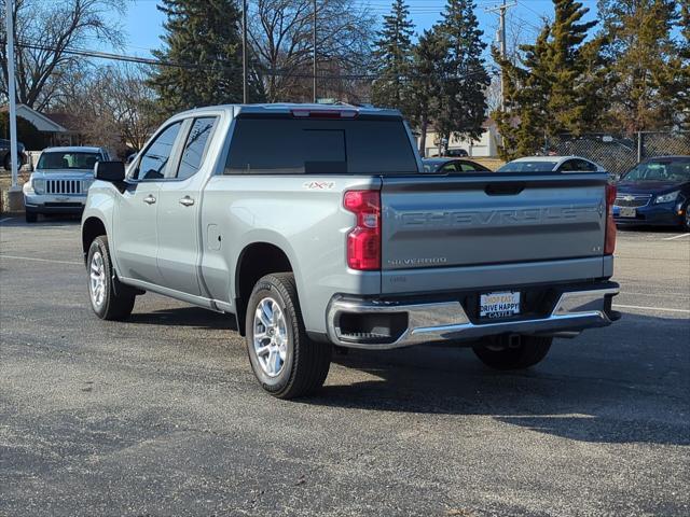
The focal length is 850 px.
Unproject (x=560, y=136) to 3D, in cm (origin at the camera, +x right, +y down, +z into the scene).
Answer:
(774, -440, 3062)

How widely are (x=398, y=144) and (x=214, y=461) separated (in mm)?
3579

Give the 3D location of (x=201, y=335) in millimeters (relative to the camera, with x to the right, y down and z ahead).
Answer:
(-1331, 713, 7875)

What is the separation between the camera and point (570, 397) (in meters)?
5.80

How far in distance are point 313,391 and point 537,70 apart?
28.8 meters

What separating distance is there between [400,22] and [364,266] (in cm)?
7120

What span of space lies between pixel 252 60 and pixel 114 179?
49747 mm

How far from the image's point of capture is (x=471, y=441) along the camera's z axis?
493 cm

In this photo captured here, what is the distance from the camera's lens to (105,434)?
16.5 feet

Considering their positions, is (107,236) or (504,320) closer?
(504,320)

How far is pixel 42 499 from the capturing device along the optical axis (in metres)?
4.08

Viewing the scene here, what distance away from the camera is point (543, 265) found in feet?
17.8

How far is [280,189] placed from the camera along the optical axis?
5.52 m

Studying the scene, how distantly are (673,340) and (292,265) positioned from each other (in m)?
3.94

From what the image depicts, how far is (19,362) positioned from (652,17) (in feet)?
105

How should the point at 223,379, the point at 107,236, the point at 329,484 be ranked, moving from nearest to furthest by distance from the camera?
the point at 329,484 < the point at 223,379 < the point at 107,236

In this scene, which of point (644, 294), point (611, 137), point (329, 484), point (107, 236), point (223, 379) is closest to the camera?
point (329, 484)

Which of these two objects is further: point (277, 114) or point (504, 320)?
point (277, 114)

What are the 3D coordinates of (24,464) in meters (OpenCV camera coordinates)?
(-1.71, 1.10, 4.54)

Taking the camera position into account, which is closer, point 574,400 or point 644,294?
point 574,400

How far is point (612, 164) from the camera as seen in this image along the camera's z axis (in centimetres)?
2847

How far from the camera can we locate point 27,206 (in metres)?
21.3

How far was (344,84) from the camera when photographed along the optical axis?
59281mm
